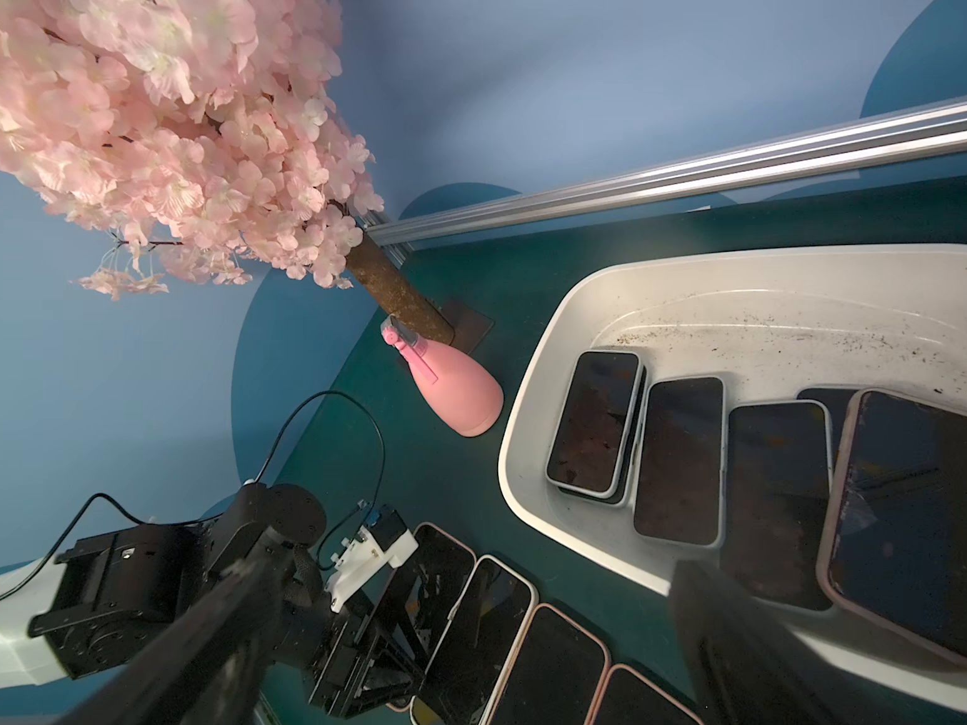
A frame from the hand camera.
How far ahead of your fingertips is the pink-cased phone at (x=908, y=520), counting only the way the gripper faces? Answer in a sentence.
The forward distance from the fingertips along the approach axis to the pink-cased phone at (x=908, y=520) is 13.8 cm.

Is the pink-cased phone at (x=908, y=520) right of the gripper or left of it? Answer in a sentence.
Relative to the end effector, the pink-cased phone at (x=908, y=520) falls on the right.

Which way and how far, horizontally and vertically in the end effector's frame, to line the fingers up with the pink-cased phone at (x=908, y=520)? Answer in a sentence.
To line the gripper up with the pink-cased phone at (x=908, y=520) in its own frame, it should move 27.9 cm to the right and 11.8 cm down.

